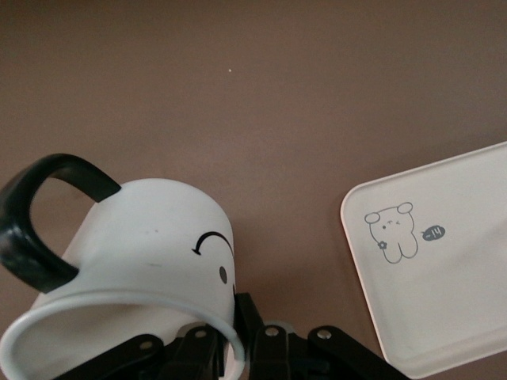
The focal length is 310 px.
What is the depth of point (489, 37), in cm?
38.6
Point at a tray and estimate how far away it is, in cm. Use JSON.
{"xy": [426, 226], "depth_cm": 35.6}
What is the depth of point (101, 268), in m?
0.112
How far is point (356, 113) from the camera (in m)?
0.368
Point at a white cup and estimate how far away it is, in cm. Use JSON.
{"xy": [150, 249], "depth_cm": 12.2}
